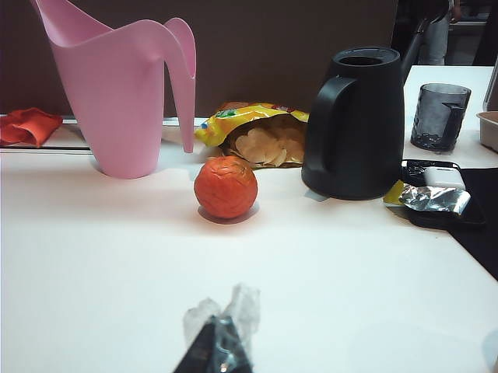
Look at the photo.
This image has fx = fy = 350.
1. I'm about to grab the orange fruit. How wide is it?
72 mm.
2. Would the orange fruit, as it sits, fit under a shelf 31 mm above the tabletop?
No.
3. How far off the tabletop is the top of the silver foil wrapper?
32 mm.
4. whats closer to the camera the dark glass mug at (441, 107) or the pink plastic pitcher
The pink plastic pitcher.
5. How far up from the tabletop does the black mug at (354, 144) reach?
167 mm.
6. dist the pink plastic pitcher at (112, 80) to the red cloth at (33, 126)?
300 mm.
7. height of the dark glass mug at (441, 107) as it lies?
97 mm.
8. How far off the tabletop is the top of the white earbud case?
35 mm.
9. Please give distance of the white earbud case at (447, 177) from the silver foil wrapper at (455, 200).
48 mm.
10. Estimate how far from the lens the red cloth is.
630 mm.
